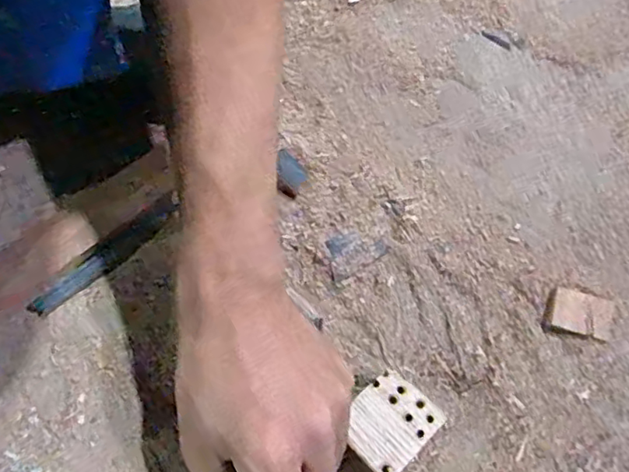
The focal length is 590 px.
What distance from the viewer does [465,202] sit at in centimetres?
40.2

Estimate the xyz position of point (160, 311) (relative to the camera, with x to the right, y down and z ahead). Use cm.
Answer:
(-9.6, 4.7, 37.6)

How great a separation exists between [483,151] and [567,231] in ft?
0.262

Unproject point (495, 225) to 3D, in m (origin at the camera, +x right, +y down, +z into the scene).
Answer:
(0.121, -0.007, 0.393)

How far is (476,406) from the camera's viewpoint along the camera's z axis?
33.9cm

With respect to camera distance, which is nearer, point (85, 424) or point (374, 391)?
point (374, 391)

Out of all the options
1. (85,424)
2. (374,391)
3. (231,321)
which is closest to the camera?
(231,321)

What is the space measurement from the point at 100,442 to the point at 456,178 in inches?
11.02

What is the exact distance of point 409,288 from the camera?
0.373 m

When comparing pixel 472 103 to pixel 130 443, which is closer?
pixel 130 443

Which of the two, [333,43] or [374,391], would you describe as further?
[333,43]

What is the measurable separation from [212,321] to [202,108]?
0.327 feet

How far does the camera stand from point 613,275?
0.377m

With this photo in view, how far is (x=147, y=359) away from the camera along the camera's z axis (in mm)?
362

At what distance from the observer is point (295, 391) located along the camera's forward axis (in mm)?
270

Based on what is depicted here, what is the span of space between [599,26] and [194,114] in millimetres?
368

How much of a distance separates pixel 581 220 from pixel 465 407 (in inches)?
6.12

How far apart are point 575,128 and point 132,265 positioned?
32.9 centimetres

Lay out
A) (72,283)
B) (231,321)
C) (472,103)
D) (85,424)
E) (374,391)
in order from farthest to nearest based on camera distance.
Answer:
1. (472,103)
2. (72,283)
3. (85,424)
4. (374,391)
5. (231,321)

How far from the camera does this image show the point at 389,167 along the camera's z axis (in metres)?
0.413

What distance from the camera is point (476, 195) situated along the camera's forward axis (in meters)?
0.404

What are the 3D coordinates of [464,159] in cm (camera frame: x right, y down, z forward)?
(10.6, -5.4, 41.7)

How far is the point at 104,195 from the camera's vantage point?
409mm
